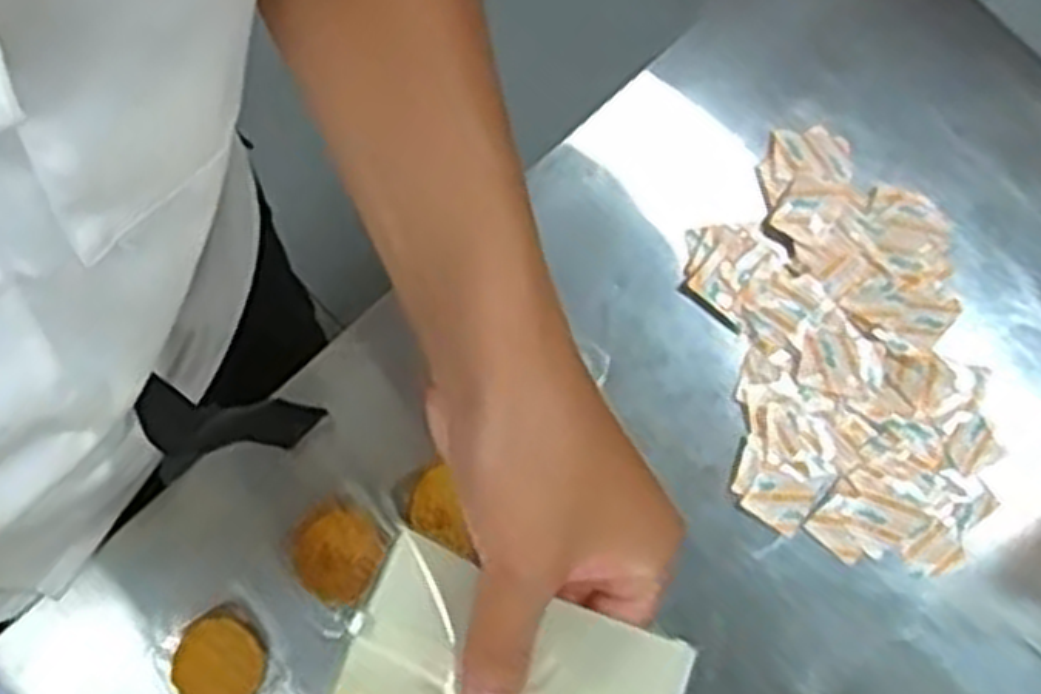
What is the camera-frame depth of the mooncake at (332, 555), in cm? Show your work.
Opposite edges: (338, 500), (338, 609)
Real size across the view ≈ 5.9 cm
Apparent size = 609 - 500 = 109 px
Focal length ≈ 1160 px
Distance = focal length × real size / apparent size = 1160 × 5.9 / 109 = 62.8 cm
